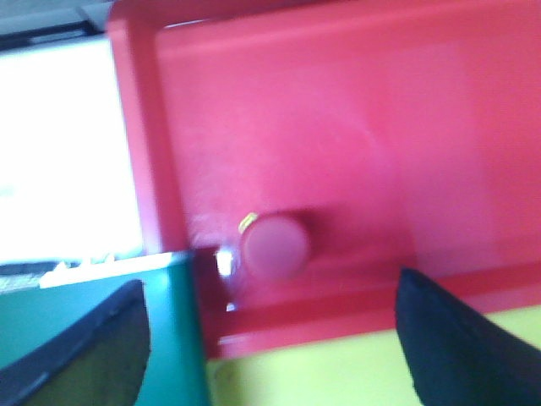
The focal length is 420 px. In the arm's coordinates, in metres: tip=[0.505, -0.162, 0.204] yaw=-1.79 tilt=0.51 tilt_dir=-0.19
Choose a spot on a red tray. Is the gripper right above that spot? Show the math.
Red tray: pixel (376, 123)
Where the gripper would land: (279, 284)
Error right in the picture ≈ 0.071 m
Error up in the picture ≈ 0.108 m
Picture right, in the arm's axes = (cos(yaw), sin(yaw)) = (cos(-1.79), sin(-1.79)) = (-0.217, -0.976)
Picture up, in the arm's axes = (-sin(yaw), cos(yaw)) = (0.976, -0.217)
Move = error right × picture right + error up × picture up = 0.071 × (-0.217, -0.976) + 0.108 × (0.976, -0.217) = (0.090, -0.093) m
Target = tip + move = (0.505, -0.162) + (0.090, -0.093) = (0.595, -0.255) m
Distance to move = √(0.090² + (-0.093)²) = 0.129 m
Lined up (within 0.02 m)? 0.129 ≥ 0.02, so no
